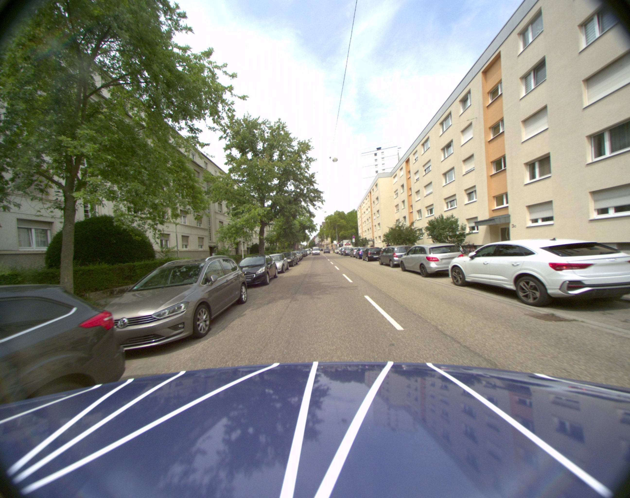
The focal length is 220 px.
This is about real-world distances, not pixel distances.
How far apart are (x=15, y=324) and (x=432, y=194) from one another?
3170cm

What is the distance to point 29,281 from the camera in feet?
20.8

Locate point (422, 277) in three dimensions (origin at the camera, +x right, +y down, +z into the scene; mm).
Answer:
(5389, 1297, 11261)

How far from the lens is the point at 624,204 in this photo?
32.2 ft

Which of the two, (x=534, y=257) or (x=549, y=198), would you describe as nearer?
(x=534, y=257)

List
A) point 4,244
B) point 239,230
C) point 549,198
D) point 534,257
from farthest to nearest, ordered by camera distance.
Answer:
point 239,230, point 549,198, point 4,244, point 534,257

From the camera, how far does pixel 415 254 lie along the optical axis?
37.4ft

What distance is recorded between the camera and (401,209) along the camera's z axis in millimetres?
40166

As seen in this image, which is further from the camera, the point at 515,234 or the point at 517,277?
the point at 515,234

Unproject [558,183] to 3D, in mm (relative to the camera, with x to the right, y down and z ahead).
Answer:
(13549, -3784, 12356)

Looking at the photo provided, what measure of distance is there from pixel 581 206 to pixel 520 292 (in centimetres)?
1089

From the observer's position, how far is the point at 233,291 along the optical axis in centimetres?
621

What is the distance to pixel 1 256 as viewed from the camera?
35.5 ft

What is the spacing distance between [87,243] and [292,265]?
43.5 feet

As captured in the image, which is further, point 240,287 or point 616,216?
point 616,216

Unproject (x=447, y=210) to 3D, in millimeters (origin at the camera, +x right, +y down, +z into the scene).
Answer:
(14548, -4575, 24611)

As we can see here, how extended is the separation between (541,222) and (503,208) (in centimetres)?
335

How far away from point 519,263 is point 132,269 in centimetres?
1422

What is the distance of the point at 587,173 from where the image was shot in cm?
1094

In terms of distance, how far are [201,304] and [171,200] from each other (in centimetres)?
402

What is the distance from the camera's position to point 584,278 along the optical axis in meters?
4.44

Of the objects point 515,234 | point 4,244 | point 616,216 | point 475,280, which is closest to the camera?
point 475,280

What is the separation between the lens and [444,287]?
864 centimetres
